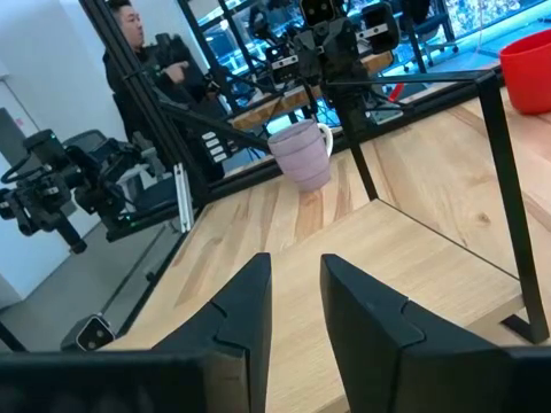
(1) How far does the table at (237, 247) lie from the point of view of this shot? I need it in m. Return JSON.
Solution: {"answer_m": 0.568}
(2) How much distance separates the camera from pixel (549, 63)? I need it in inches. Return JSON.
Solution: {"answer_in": 18.4}
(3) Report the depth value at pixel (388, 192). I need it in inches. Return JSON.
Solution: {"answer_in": 20.2}
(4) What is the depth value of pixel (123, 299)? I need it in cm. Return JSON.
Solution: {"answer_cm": 252.4}
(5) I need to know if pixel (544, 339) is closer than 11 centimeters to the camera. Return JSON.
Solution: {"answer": false}
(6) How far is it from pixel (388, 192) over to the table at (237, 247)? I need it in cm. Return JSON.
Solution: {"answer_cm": 23.4}
